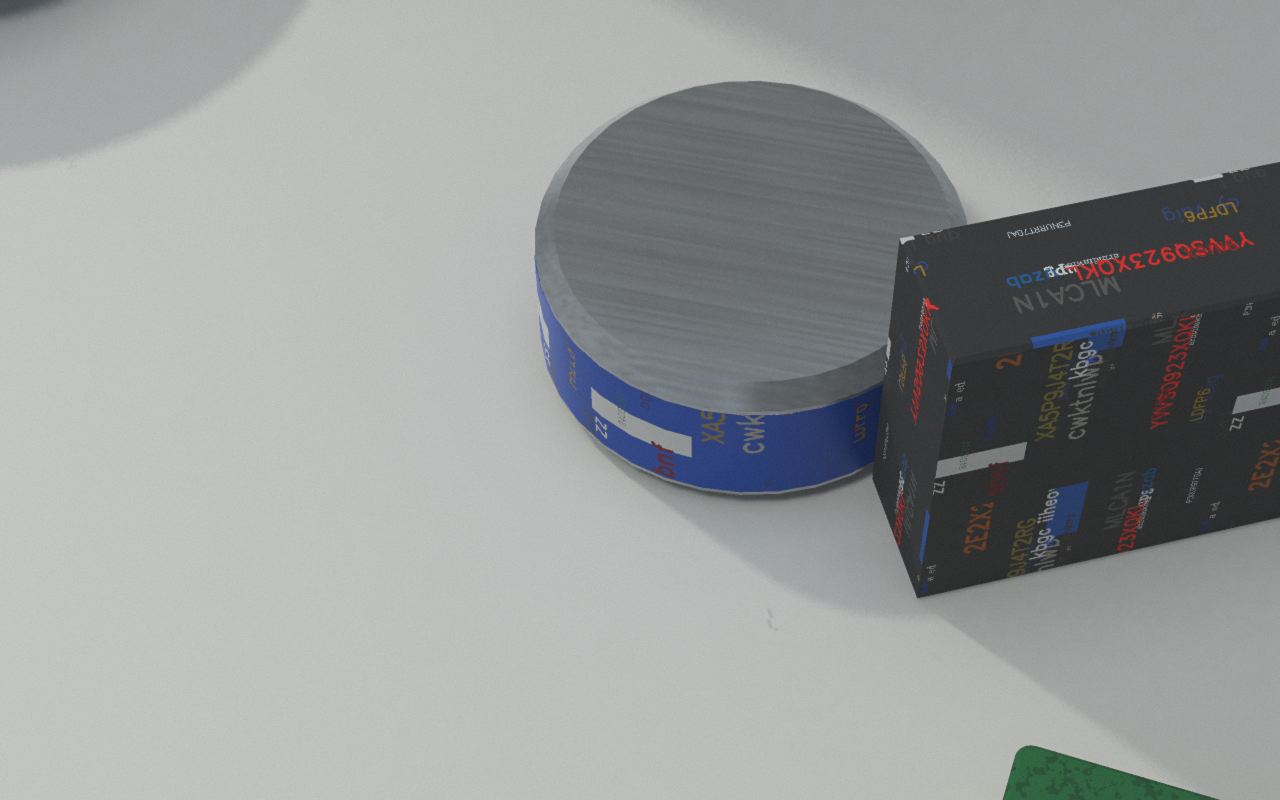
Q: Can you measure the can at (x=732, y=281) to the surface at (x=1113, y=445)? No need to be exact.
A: Measured point to point, the can at (x=732, y=281) and the surface at (x=1113, y=445) are 79 millimeters apart.
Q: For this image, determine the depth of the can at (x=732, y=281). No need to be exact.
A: Relative to the camera, the can at (x=732, y=281) sits at a depth of 449 millimeters.
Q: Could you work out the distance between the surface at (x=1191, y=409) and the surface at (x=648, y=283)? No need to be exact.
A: The 3D distance between the surface at (x=1191, y=409) and the surface at (x=648, y=283) comes to 104 millimeters.
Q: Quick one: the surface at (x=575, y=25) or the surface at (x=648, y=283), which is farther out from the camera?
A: Between the surface at (x=648, y=283) and the surface at (x=575, y=25), the one lying at greater depth is the surface at (x=575, y=25).
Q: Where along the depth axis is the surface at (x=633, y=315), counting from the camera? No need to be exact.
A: The distance between the lens and the surface at (x=633, y=315) is 445 millimeters.
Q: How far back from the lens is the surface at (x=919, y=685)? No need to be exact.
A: The camera is separated from the surface at (x=919, y=685) by 436 millimeters.
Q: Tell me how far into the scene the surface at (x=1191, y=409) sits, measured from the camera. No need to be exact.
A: Seen from the camera, the surface at (x=1191, y=409) lies at a depth of 418 millimeters.
